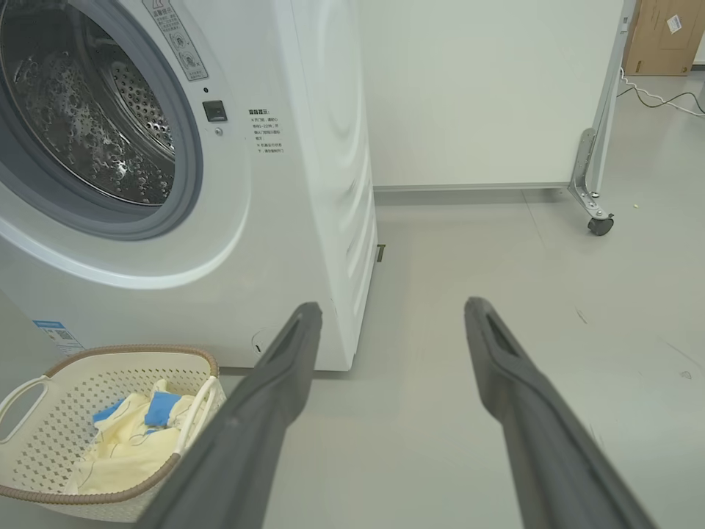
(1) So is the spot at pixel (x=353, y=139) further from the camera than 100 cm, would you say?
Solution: No.
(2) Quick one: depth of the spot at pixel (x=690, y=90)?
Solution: 185.8 cm.
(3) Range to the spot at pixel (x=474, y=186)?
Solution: 106.4 cm.
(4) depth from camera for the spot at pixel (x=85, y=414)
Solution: 63.9 cm.
